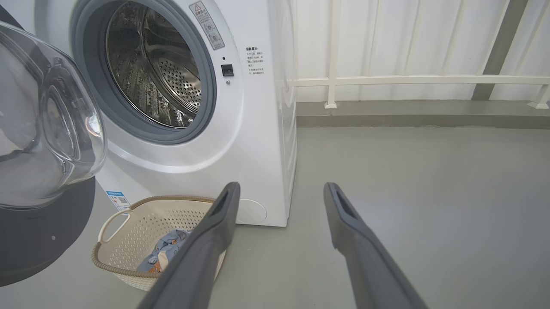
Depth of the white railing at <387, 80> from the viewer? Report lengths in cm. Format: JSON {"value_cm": 107.2}
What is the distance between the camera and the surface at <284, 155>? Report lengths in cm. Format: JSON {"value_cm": 51.0}
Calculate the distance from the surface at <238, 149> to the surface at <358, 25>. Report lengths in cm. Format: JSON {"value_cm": 95.7}
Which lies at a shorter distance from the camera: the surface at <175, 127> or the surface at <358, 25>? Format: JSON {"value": "surface at <175, 127>"}
